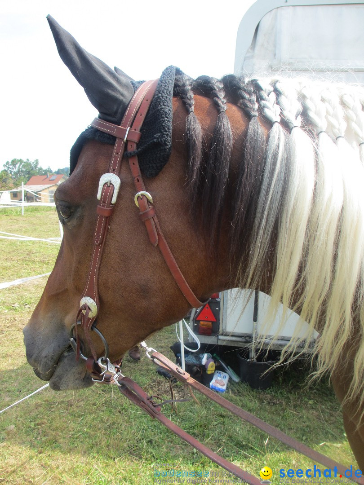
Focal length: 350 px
Question: What's the depth to the stitched leather strap at pixel (107, 205)?
Answer: roughly 25.9 inches

Question: What is the true 3D distance from the silver buckle at pixel (109, 181) to the stitched leather strap at pixel (107, 205)?
Answer: roughly 1.8 inches

Question: How far does the camera sit from point (38, 352)?
Answer: roughly 31.4 inches

